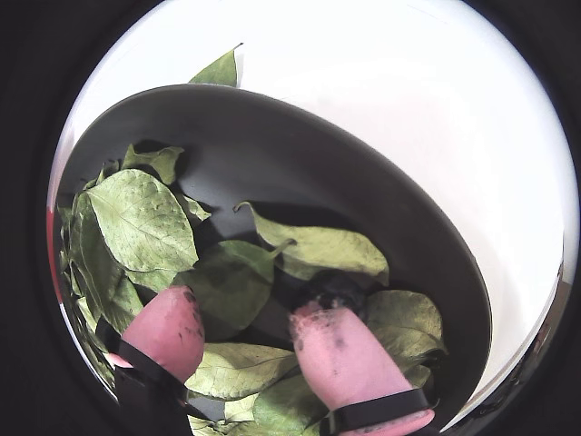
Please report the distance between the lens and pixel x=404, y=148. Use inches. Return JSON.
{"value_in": 5.3}

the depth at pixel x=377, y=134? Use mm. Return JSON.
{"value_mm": 136}

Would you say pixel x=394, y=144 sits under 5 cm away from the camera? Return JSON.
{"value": false}

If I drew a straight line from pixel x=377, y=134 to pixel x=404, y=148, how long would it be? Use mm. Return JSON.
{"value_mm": 8}

